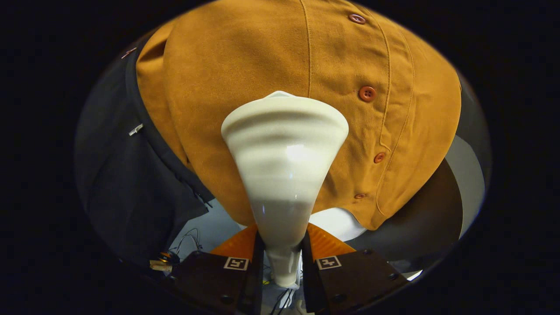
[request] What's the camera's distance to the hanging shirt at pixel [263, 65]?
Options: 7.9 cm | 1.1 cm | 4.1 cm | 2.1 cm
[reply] 7.9 cm
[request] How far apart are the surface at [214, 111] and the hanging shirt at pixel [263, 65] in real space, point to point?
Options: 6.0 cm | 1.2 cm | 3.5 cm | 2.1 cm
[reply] 6.0 cm
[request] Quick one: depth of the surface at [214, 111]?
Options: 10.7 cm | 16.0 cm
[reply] 10.7 cm
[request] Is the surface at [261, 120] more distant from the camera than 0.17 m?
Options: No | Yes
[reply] No
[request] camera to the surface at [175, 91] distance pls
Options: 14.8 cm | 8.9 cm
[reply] 8.9 cm
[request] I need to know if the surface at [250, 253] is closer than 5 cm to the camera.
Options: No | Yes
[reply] No
